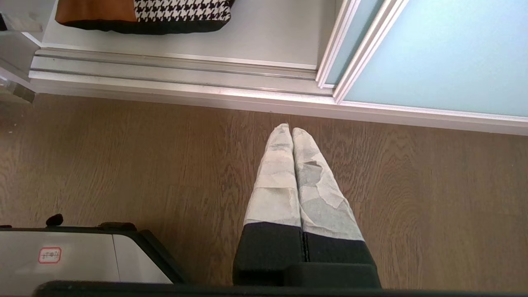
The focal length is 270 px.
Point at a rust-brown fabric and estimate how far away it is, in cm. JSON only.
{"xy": [68, 12], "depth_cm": 59.9}
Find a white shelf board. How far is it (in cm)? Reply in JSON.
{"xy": [274, 34], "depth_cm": 68.8}
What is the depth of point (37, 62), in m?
0.67
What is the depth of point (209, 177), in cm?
67.9
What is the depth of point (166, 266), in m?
0.47
